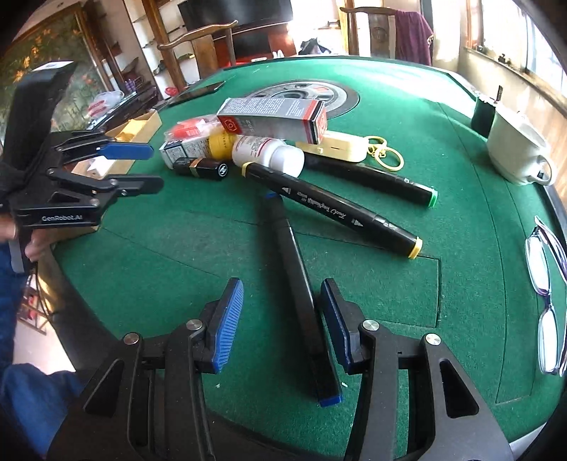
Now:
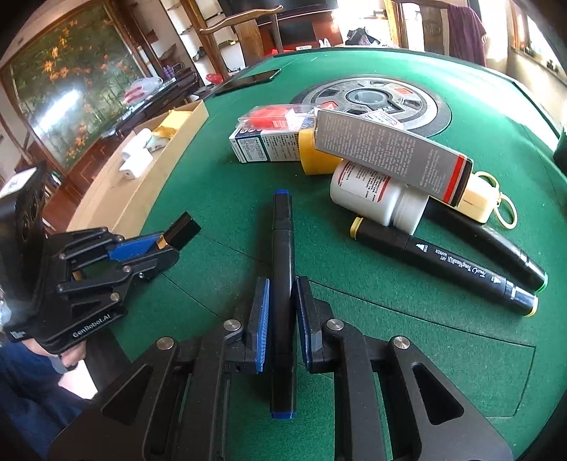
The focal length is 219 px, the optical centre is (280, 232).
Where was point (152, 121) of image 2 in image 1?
[113, 130]
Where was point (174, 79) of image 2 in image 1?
[134, 92]
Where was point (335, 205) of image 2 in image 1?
[240, 170]
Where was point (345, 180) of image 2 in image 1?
[239, 147]
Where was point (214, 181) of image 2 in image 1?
[161, 169]
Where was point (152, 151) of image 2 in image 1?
hidden
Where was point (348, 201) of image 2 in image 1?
[242, 160]
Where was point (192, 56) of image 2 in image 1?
[153, 69]
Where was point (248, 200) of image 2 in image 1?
[182, 177]
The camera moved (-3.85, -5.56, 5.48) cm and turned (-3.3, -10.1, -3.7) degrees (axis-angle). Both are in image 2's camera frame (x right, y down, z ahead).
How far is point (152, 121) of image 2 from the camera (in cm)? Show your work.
In image 1: (113, 130)
Lens distortion: too large to triangulate
Depth ≈ 35.5 cm
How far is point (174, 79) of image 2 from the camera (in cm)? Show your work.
In image 1: (134, 92)
Lens distortion: too large to triangulate
Depth ≈ 139.1 cm
